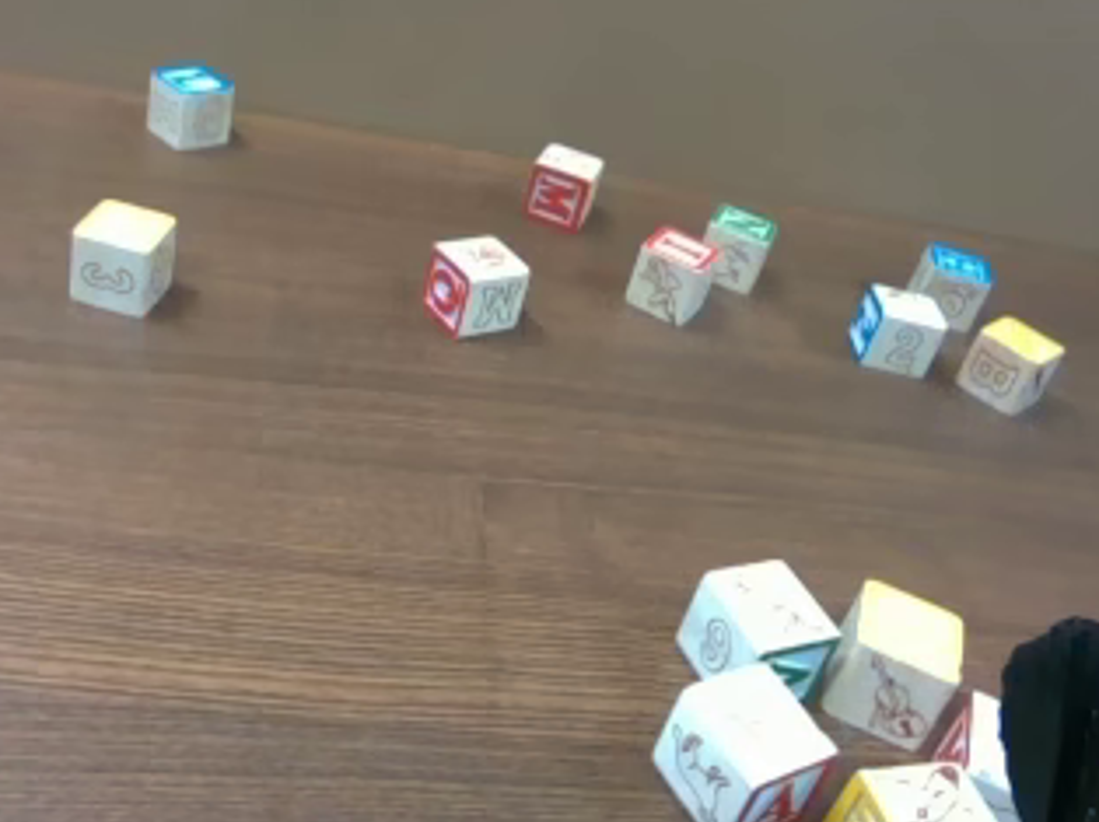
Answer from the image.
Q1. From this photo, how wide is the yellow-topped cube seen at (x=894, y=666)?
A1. 3.2 cm

